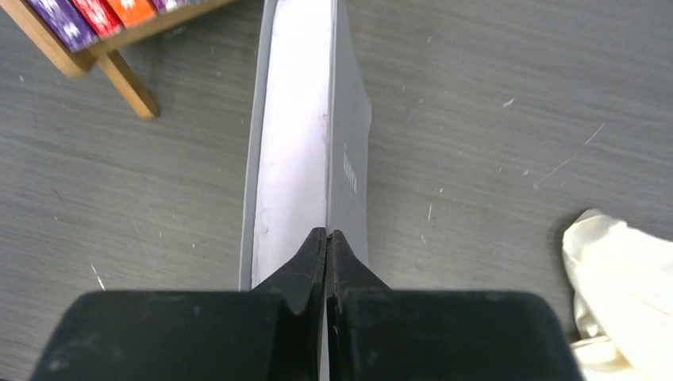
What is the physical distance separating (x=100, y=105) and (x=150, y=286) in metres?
0.19

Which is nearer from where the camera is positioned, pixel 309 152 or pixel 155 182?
pixel 309 152

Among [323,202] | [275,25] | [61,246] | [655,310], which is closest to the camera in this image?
[323,202]

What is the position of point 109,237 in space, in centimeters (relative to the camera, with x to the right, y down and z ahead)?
(-22.1, 4.2, 33.6)

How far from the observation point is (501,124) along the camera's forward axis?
13.50 inches

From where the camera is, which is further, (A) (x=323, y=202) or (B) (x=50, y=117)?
(B) (x=50, y=117)

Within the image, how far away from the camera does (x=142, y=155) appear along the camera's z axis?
1.113 feet

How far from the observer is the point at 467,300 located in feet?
0.11

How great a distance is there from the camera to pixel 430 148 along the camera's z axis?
34.2 centimetres

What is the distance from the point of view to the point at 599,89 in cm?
34.5

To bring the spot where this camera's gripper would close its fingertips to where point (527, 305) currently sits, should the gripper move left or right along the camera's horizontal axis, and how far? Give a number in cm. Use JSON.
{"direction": "right", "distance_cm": 2.2}

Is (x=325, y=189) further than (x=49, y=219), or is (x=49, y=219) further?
(x=49, y=219)

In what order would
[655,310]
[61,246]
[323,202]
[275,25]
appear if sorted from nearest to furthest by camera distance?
[323,202]
[275,25]
[655,310]
[61,246]

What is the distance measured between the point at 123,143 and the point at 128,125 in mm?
18

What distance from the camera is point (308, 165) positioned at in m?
0.16

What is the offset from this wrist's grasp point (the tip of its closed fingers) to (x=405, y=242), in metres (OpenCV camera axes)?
(0.075, 0.029, 0.189)

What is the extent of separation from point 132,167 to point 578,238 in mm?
437

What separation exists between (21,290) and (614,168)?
603 mm

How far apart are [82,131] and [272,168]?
286 mm

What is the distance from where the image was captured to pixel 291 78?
0.17 metres

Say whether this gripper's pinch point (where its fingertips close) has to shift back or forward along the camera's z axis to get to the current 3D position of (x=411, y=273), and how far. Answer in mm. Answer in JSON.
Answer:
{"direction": "forward", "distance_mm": 188}

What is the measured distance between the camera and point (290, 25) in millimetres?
176

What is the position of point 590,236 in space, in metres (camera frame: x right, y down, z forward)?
(0.240, 0.039, 0.316)

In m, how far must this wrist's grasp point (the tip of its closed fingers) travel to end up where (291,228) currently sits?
0.02

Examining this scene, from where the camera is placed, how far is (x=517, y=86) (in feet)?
1.13

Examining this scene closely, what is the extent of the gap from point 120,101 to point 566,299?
0.49 metres

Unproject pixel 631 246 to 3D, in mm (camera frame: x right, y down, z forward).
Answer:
(271, 47, 308)
